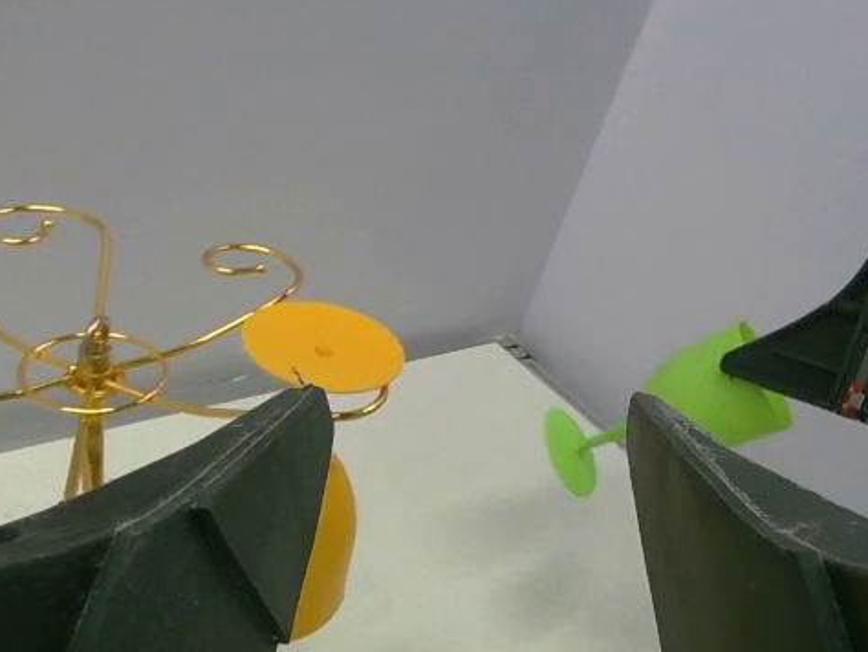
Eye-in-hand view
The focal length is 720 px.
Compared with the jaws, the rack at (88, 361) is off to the left.
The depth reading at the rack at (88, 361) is 11.6 inches.
